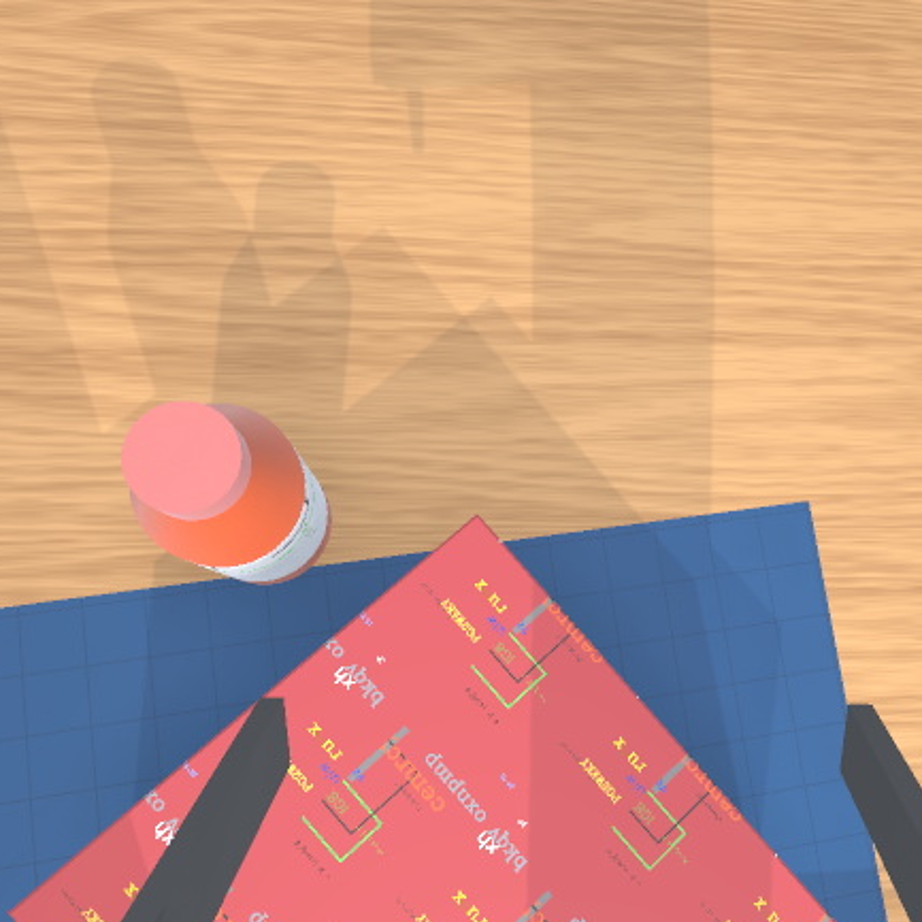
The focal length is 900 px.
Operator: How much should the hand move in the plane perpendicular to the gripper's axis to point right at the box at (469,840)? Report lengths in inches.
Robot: 1 inch left / 3 inches down.
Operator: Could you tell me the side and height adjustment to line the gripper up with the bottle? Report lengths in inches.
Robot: 4 inches left / 0 inches up.
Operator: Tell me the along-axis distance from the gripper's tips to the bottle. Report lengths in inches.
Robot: 4 inches.
